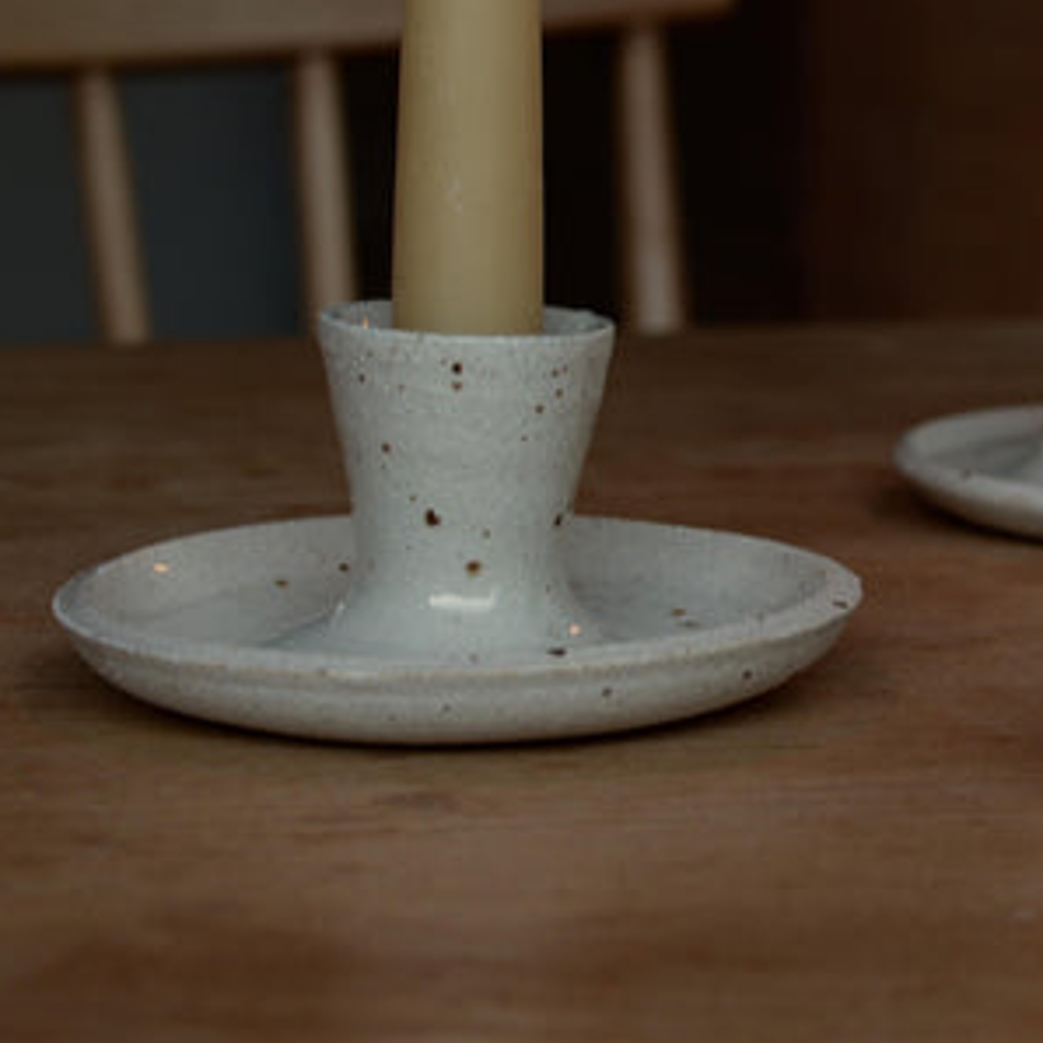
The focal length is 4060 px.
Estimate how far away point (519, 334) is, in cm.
63.3
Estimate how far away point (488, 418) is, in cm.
62.3
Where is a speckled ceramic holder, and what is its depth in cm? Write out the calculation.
Location: (460, 484)
Endpoints: (442, 659), (474, 337)
Span in pixels = √((474 - 442)² + (659 - 337)²) = 324 px
True span ≈ 5.0 cm
Distance from the camera = focal length · true span / span in pixels = 4060 · 5.0 / 324 = 62.7 cm
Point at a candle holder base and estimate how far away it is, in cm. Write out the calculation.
Location: (460, 568)
Endpoints: (61, 589), (845, 568)
Span in pixels = √((845 - 61)² + (589 - 568)²) = 784 px
True span ≈ 12.1 cm
Distance from the camera = focal length · true span / span in pixels = 4060 · 12.1 / 784 = 62.7 cm
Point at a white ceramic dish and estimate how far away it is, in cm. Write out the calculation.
Location: (614, 684)
Endpoints: (75, 642), (845, 621)
Span in pixels = √((845 - 75)² + (642 - 621)²) = 770 px
True span ≈ 11.6 cm
Distance from the camera = focal length · true span / span in pixels = 4060 · 11.6 / 770 = 61.2 cm
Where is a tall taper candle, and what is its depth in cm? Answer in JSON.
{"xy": [470, 26], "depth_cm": 62.9}
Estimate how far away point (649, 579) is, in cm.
68.9
